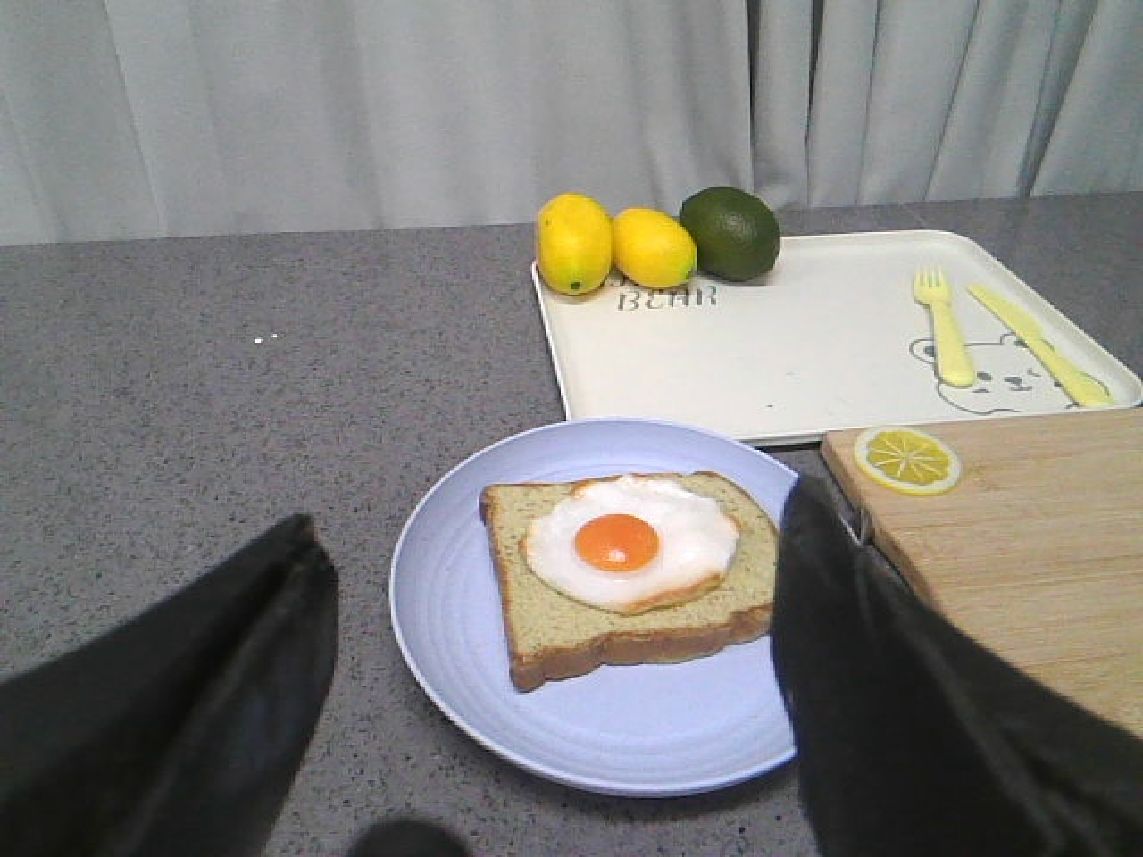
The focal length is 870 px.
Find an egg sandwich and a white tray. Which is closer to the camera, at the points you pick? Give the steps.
Egg sandwich: pixel (625, 572), depth ~ 40.4 cm
White tray: pixel (786, 349), depth ~ 62.8 cm
Comparison: 40.4 < 62.8
Closer: egg sandwich
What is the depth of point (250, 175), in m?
0.74
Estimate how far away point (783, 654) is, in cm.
10.9
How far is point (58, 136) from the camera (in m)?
0.70
